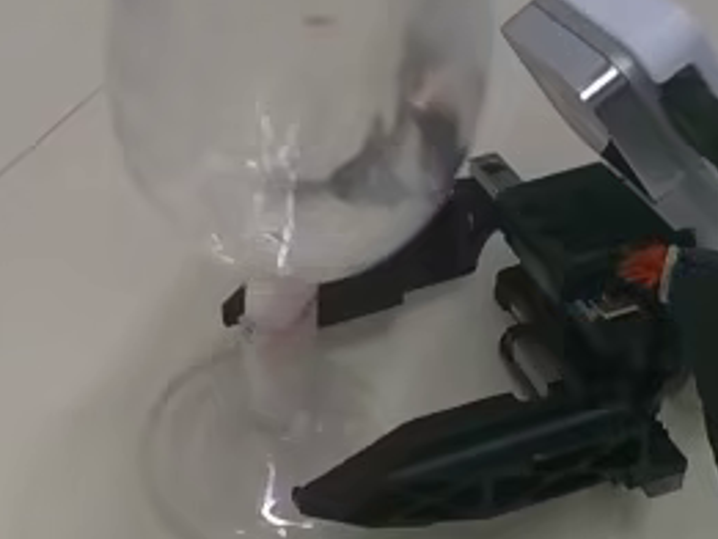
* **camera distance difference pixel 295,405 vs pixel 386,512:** 5.3 centimetres
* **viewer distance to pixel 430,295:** 33.0 centimetres
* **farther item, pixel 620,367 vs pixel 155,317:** pixel 155,317
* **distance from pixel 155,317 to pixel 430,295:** 8.3 centimetres
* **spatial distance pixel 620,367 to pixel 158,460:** 12.0 centimetres
